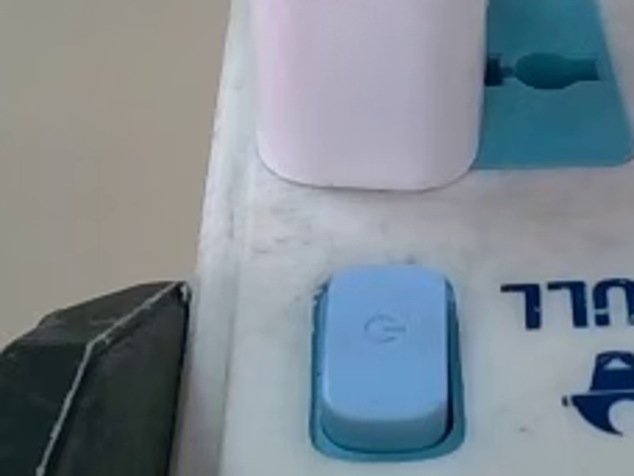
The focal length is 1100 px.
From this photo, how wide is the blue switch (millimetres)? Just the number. 12
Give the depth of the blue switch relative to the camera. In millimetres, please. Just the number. 90
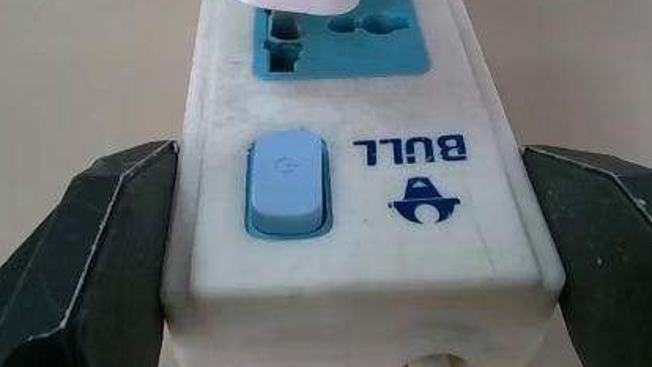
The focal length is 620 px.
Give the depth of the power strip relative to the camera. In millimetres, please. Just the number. 86
